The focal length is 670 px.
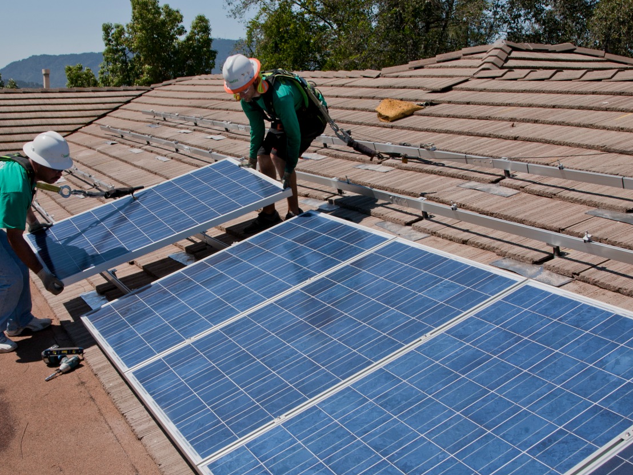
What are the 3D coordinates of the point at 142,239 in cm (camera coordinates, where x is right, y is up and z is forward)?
(-163, -2, 621)

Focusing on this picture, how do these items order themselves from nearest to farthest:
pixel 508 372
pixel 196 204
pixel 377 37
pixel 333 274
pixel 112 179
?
pixel 508 372 → pixel 333 274 → pixel 196 204 → pixel 112 179 → pixel 377 37

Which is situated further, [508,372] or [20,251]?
[20,251]

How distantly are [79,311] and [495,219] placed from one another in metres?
3.92

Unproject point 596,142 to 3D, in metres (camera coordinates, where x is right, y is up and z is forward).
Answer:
(2.85, 0.97, 6.92)

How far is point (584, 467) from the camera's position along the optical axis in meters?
2.77

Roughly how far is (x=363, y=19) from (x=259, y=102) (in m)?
38.6

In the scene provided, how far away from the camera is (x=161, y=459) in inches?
157

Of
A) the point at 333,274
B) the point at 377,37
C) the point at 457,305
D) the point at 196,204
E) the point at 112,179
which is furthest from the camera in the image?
the point at 377,37

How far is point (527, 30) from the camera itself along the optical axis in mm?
33015

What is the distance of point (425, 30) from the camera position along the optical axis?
38.9 meters

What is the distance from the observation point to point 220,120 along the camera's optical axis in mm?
12954

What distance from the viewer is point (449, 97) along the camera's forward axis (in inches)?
404

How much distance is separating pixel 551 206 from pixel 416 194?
1.44 m

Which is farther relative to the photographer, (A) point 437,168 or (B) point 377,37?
(B) point 377,37

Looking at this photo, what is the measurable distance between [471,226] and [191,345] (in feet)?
8.63

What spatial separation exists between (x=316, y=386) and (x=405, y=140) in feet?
18.4

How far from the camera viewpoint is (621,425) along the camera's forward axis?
9.53ft

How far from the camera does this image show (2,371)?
5.57 metres

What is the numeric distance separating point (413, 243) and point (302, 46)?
46.4 m

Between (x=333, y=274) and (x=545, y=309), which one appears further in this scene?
(x=333, y=274)

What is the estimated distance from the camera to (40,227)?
6753mm

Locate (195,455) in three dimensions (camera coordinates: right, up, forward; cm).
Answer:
(-63, -113, 344)
